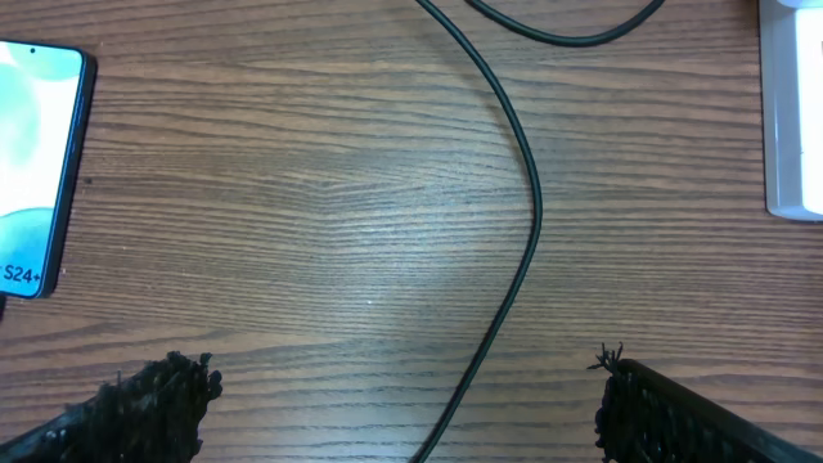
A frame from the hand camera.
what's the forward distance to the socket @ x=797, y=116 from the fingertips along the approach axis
13.6 centimeters
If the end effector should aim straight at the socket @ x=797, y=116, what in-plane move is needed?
right: 19.0 centimeters and up: 3.7 centimeters
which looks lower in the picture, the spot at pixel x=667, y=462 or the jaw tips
the spot at pixel x=667, y=462
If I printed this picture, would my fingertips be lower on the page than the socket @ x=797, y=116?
yes
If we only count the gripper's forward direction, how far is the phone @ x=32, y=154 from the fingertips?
17.9 centimeters
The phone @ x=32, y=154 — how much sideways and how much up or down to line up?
left: 23.4 centimeters and up: 0.6 centimeters
